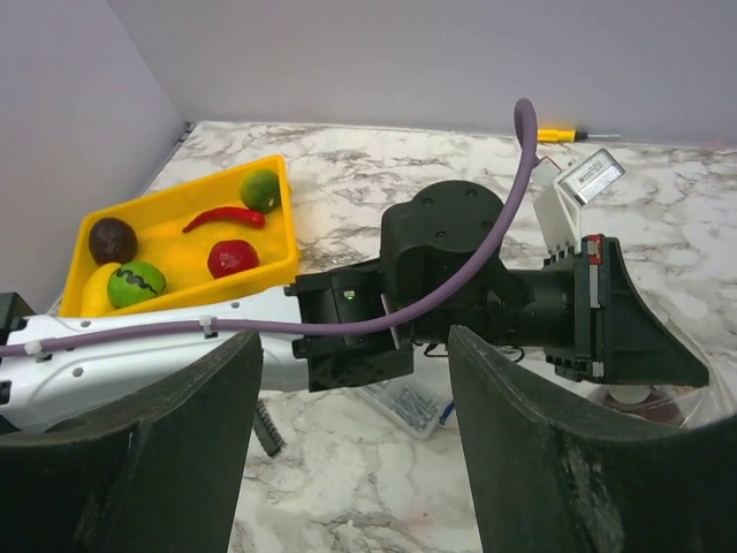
* **distance from camera to the point at 560,212:** 31.2 centimeters.
* **estimated 3D distance, the point at 560,212 to the point at 287,520:** 42.8 centimeters.
* **the point at 309,58 camera depth:** 78.4 centimeters.
* **farther item, the point at 525,331 vs the point at 287,520:** The point at 287,520.
* **Euclidean distance the point at 525,331 to the point at 352,126:** 66.8 centimeters.
* **the point at 693,141 vs the point at 352,126 nearer camera:** The point at 693,141.
* **measured depth of the point at 35,376:** 25.7 centimeters.
